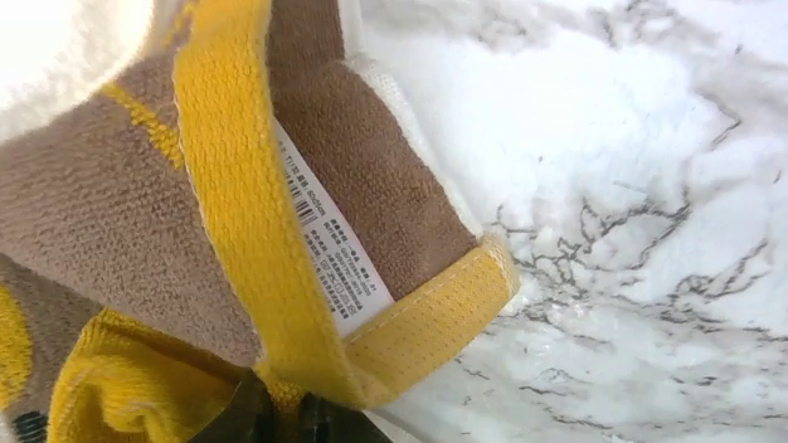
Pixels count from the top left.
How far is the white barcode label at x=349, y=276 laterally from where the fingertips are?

Right: 0.5 in.

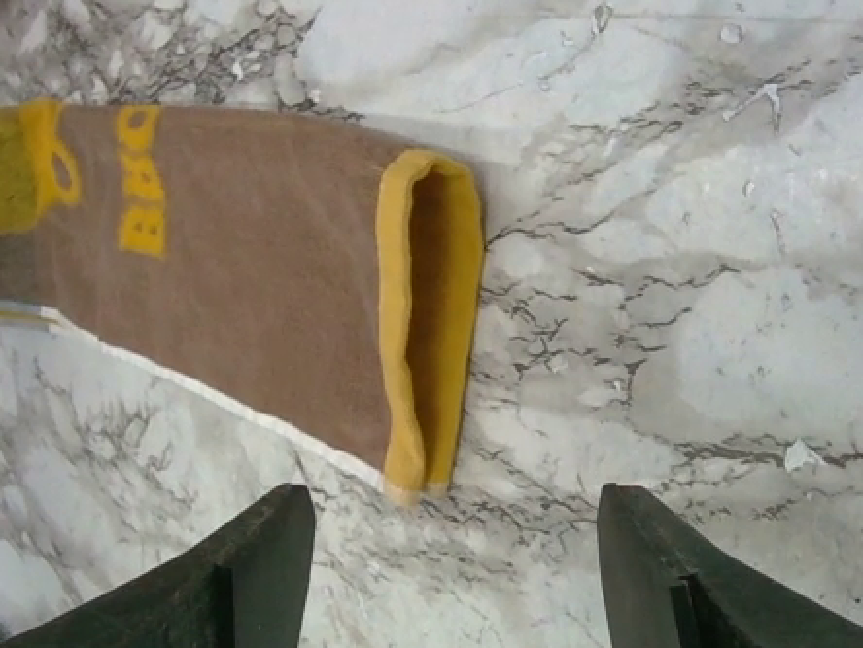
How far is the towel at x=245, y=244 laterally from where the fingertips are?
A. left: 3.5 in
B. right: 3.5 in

A. left: 3.5 in

